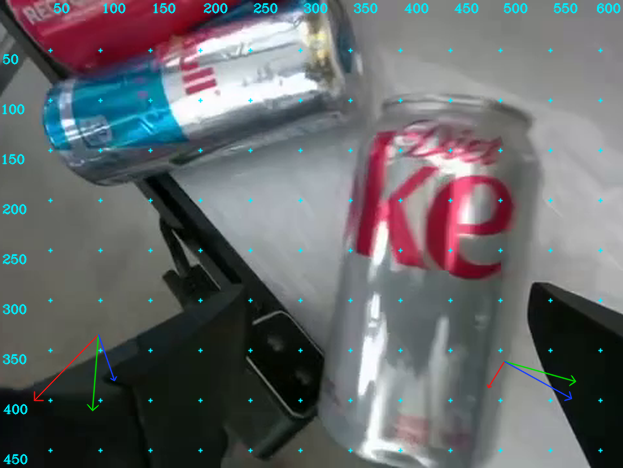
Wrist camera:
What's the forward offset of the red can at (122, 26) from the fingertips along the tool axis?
9.5 cm
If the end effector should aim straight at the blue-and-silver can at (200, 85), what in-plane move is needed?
left by 7.1 cm / up by 5.2 cm
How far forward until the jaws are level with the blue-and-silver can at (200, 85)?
7.7 cm
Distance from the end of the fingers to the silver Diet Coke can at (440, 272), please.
2.5 cm
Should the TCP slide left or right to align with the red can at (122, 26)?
left
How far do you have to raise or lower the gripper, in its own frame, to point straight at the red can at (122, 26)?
up by 7.5 cm
